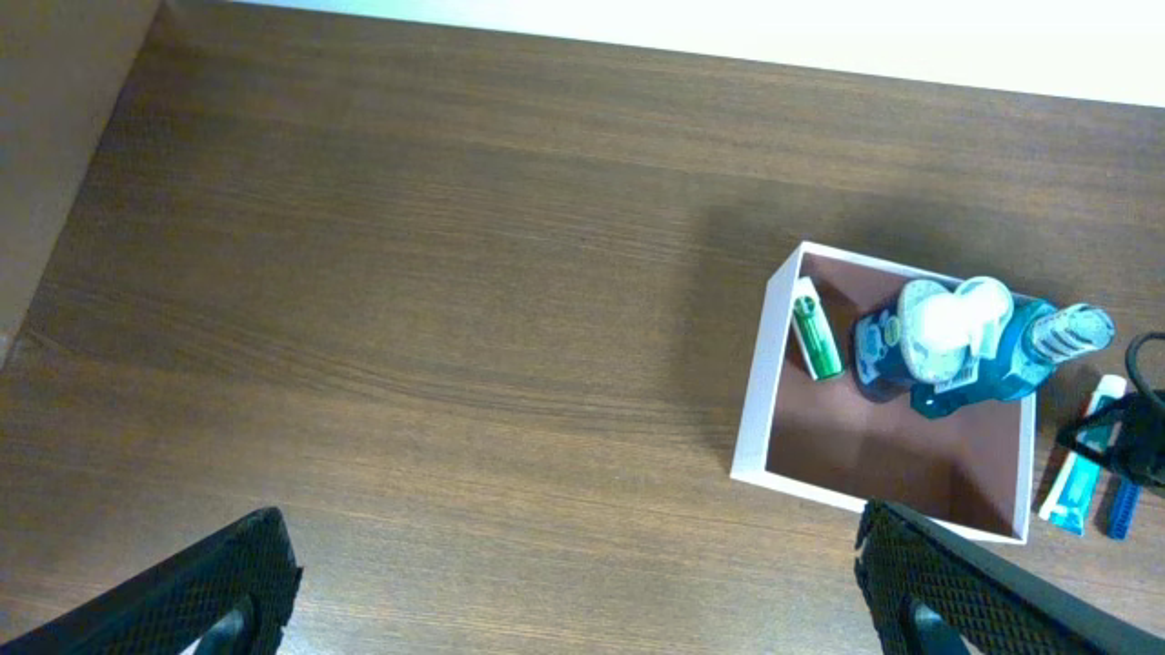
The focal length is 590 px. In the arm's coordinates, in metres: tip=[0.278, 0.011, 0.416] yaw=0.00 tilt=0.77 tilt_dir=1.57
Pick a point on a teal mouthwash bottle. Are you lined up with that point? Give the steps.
Teal mouthwash bottle: at (1049, 335)
Spot straight below the gripper: (582, 522)
Error right in the picture ≈ 0.301 m
Error up in the picture ≈ 0.119 m
Picture right, in the arm's axes = (cos(yaw), sin(yaw)) = (cos(0.00), sin(0.00)) = (1.000, 0.000)
Picture up, in the arm's axes = (-sin(yaw), cos(yaw)) = (0.000, 1.000)
Move = error right * picture right + error up * picture up = 0.301 * (1.000, 0.000) + 0.119 * (0.000, 1.000) = (0.301, 0.119) m
New position = tip + move = (0.278, 0.011) + (0.301, 0.119) = (0.579, 0.130) m
Length of the move = sqrt(0.301^2 + 0.119^2) = 0.324 m
Lined up (within 0.02 m)? 0.324 >= 0.02, so no
